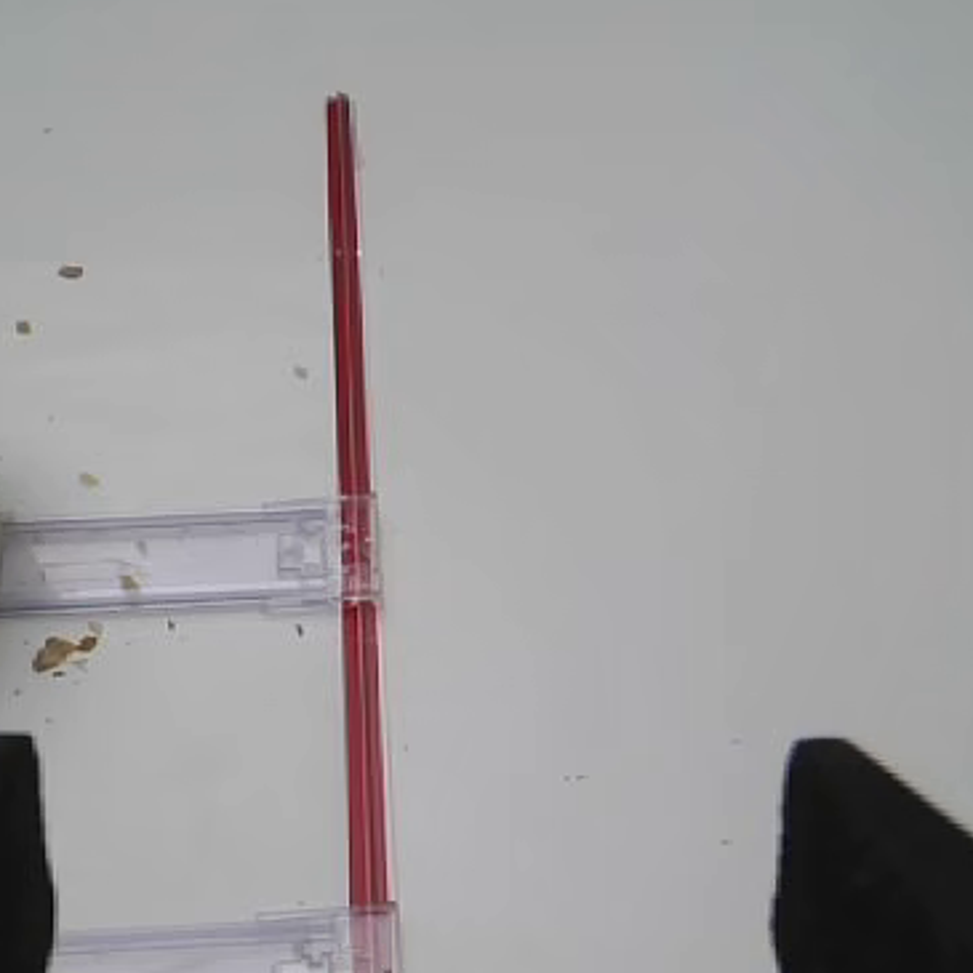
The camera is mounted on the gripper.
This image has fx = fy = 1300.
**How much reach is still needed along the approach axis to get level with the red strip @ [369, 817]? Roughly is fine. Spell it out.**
twenty centimetres

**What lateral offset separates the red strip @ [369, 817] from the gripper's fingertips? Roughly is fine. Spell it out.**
one centimetre to the left

